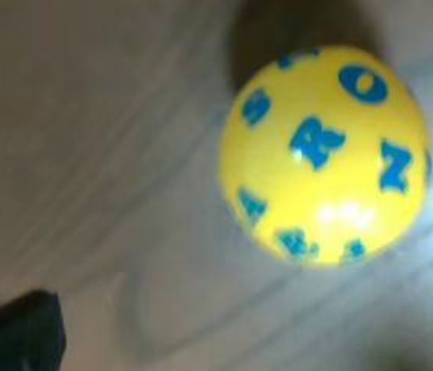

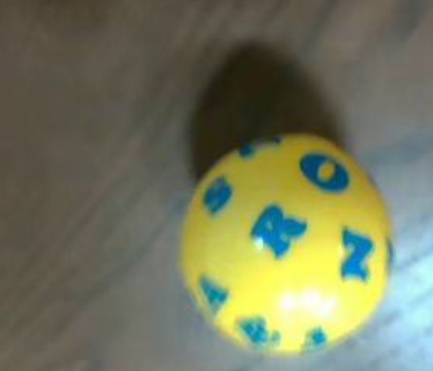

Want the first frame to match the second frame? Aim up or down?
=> up
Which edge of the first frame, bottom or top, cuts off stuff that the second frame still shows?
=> top
